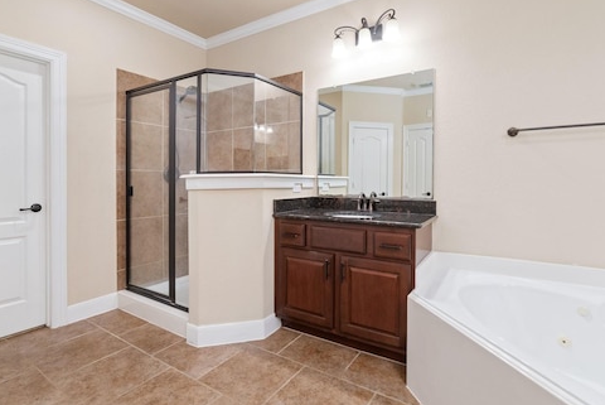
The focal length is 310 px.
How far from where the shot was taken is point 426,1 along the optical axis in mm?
2133

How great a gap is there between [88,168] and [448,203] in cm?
284

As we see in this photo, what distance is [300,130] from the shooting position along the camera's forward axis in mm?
2800

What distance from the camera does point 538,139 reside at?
72.3 inches

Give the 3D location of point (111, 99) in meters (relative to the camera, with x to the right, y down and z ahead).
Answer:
(-1.67, -0.92, 2.67)

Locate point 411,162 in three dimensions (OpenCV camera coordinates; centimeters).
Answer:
(85, -32, 233)

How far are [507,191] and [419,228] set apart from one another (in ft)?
2.26

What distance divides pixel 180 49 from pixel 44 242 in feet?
7.15

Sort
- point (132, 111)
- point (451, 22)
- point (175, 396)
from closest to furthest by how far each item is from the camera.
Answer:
point (175, 396), point (451, 22), point (132, 111)

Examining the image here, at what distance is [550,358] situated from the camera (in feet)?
5.08

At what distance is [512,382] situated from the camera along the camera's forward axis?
107 centimetres

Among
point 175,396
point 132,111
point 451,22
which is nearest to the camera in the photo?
point 175,396

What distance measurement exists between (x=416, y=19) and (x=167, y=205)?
2478mm

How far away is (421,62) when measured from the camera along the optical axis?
219 centimetres

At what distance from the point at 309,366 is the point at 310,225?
868 millimetres

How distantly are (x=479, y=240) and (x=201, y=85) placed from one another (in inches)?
90.5

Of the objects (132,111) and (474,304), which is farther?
(132,111)

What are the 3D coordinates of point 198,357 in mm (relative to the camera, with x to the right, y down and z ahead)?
(-659, 978, 2047)

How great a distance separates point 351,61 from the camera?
2.50 m

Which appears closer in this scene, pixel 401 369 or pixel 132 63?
pixel 401 369

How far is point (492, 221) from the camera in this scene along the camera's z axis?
2.01 meters

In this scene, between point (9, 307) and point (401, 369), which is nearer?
point (401, 369)

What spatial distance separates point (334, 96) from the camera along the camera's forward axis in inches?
102
